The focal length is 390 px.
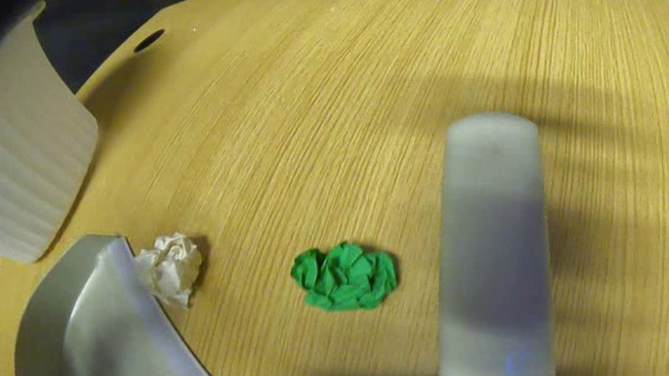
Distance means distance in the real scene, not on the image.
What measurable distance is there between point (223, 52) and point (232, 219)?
0.785 ft

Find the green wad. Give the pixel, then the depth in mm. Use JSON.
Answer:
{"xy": [345, 276], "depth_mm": 175}

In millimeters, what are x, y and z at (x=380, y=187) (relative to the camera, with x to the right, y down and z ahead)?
(24, 0, 198)

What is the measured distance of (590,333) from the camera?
123 millimetres

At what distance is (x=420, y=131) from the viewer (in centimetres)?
21.0

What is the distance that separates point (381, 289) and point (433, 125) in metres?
0.11

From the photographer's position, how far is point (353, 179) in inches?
8.15

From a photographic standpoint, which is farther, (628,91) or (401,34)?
(401,34)

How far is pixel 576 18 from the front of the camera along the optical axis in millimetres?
235

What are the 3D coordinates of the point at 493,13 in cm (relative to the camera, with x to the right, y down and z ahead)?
(10.8, -16.7, 25.9)

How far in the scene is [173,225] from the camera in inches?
10.01

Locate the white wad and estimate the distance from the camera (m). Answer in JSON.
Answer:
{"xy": [172, 264], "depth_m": 0.198}

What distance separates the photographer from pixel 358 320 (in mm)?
167

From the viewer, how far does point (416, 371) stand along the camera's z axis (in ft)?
0.48

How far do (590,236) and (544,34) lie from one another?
18.4 centimetres

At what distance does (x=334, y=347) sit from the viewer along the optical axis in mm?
166

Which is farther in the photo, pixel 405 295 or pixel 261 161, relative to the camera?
pixel 261 161

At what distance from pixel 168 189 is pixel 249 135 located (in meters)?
0.08
